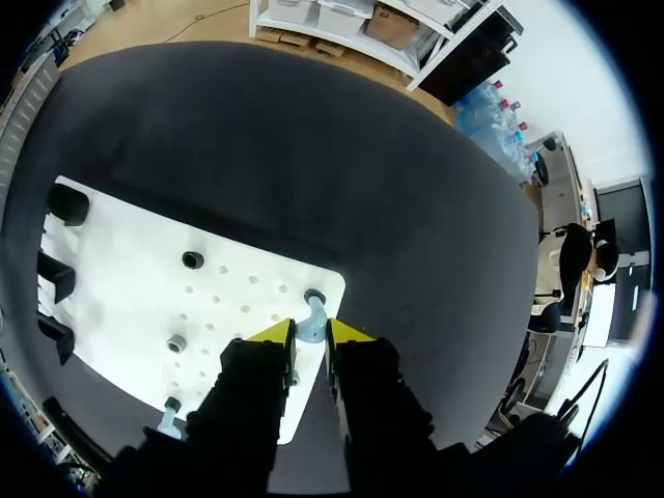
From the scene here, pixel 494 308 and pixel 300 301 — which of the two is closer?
pixel 300 301

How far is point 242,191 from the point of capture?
0.14 meters

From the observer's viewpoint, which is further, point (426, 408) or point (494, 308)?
point (494, 308)

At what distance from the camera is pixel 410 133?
17.6cm

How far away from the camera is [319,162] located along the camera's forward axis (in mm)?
152

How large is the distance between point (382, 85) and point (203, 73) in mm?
176

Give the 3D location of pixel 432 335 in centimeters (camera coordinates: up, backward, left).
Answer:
(-8.5, -16.7, -10.2)

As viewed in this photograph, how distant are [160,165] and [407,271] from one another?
20.8 centimetres

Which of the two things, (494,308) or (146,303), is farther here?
(494,308)

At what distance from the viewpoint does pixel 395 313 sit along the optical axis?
159 mm

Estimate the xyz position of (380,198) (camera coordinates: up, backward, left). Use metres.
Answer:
(0.033, -0.162, -0.047)

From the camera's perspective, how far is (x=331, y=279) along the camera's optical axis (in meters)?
0.14

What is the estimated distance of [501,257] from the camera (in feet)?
0.66

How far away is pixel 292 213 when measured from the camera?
0.14 meters

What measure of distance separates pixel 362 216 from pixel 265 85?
138 mm

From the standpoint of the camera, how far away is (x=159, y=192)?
12.4 centimetres

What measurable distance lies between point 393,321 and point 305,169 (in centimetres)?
13.3
